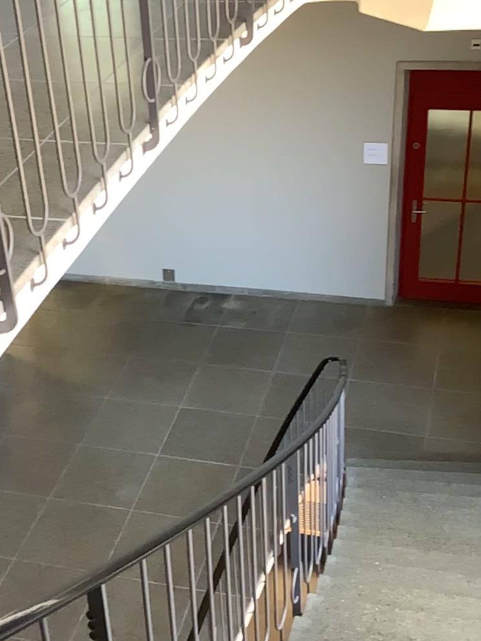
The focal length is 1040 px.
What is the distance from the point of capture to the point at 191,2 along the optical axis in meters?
4.60

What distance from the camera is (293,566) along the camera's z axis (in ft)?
13.7

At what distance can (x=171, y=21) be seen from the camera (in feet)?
14.7

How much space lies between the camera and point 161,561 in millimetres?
2624

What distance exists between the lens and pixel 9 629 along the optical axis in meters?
1.89
